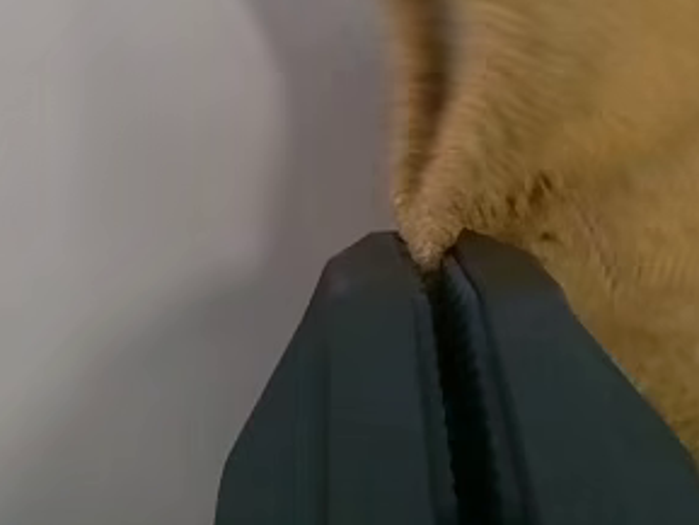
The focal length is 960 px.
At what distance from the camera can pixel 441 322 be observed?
0.294 feet

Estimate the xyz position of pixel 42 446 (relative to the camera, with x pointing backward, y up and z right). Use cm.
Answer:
(-8.8, -1.7, -2.8)

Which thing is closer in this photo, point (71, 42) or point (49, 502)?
point (49, 502)

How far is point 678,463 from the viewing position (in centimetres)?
6.6

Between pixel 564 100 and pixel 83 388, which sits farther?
pixel 564 100

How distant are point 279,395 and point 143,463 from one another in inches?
0.80

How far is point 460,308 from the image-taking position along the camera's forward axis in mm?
83

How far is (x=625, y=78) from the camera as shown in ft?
0.40

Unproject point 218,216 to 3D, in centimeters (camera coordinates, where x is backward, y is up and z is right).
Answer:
(-10.5, 0.5, -1.4)

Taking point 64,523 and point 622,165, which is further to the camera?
point 622,165

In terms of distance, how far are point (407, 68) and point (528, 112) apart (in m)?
0.01

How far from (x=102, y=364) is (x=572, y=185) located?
0.184ft

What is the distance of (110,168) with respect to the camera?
10.4cm

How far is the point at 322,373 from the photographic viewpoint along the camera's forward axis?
76 mm

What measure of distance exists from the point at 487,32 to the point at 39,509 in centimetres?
6.8

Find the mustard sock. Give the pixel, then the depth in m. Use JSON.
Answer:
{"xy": [697, 163], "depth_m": 0.126}

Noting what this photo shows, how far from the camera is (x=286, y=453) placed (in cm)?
6.9

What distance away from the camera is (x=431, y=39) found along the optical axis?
0.364 feet
